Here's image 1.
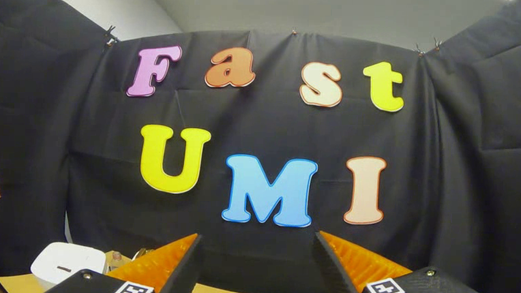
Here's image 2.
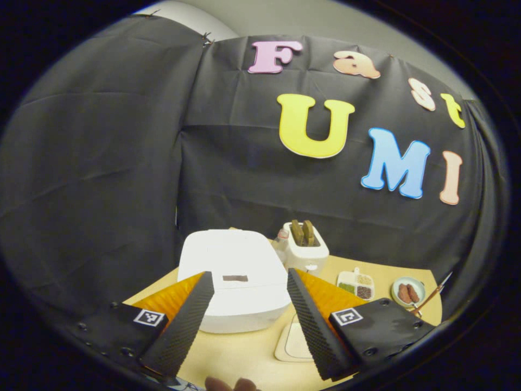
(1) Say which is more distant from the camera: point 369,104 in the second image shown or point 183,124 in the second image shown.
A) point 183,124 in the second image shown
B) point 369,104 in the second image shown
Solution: A
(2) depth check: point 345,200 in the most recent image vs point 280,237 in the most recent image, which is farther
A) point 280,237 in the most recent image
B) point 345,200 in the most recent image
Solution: B
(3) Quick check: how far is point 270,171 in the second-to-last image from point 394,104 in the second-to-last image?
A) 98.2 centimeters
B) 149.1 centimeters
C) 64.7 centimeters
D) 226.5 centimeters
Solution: C
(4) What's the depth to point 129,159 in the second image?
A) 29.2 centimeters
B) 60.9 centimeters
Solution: B
